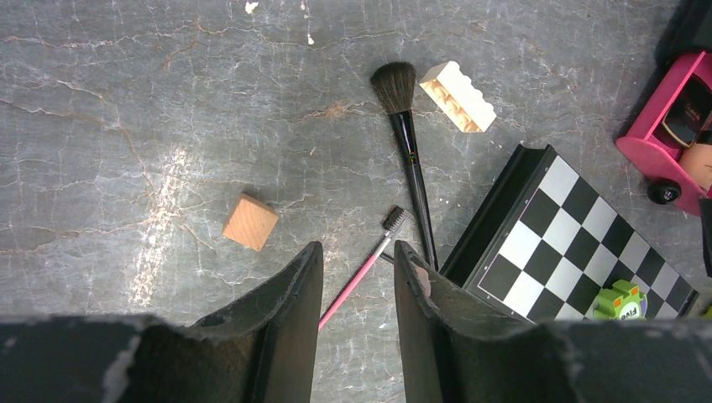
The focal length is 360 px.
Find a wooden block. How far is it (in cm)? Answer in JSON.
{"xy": [253, 218], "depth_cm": 25.9}
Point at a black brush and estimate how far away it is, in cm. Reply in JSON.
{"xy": [394, 75], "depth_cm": 28.9}
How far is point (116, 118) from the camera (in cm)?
24.7
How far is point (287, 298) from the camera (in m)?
0.086
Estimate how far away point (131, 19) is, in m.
0.241
